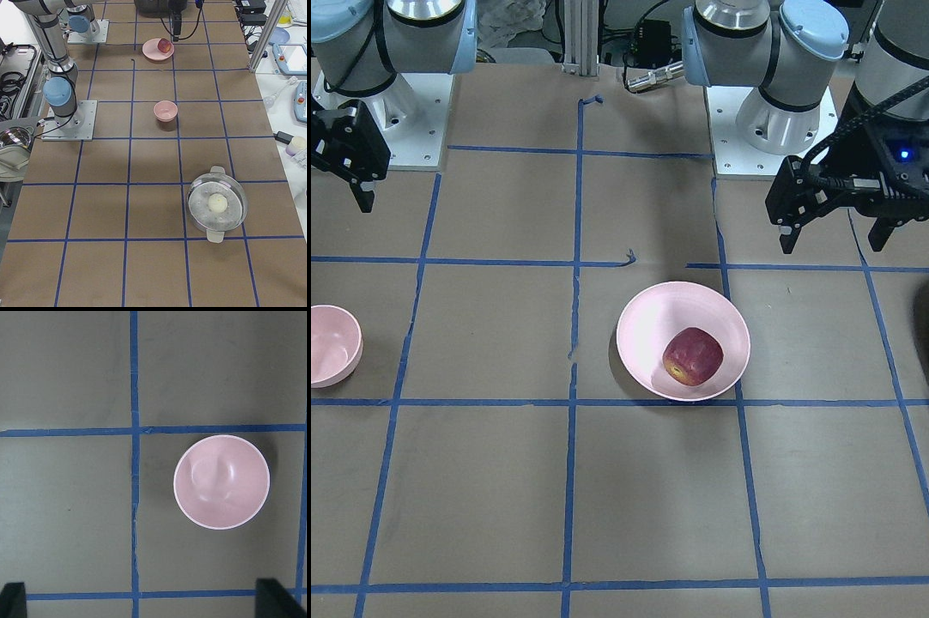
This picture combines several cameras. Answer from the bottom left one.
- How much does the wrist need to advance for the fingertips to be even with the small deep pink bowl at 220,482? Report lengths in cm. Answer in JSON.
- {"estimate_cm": 36.2}
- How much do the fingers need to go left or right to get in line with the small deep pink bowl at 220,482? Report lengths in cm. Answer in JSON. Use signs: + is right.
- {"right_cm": 13.7}
